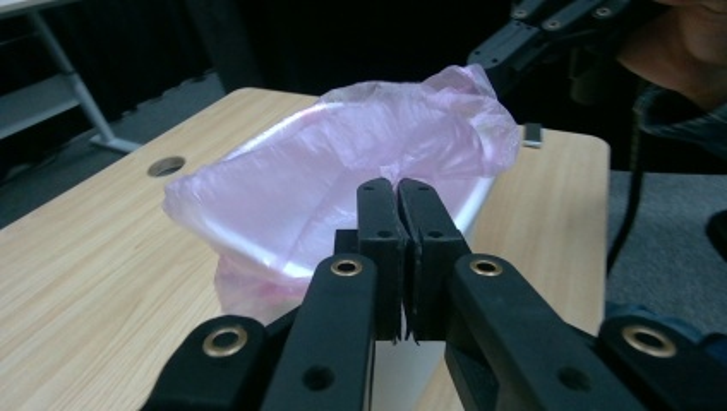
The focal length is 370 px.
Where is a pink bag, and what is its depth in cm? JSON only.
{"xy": [266, 202], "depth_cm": 14.1}
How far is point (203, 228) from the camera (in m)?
0.14
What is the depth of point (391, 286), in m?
0.08
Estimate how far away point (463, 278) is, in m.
0.07
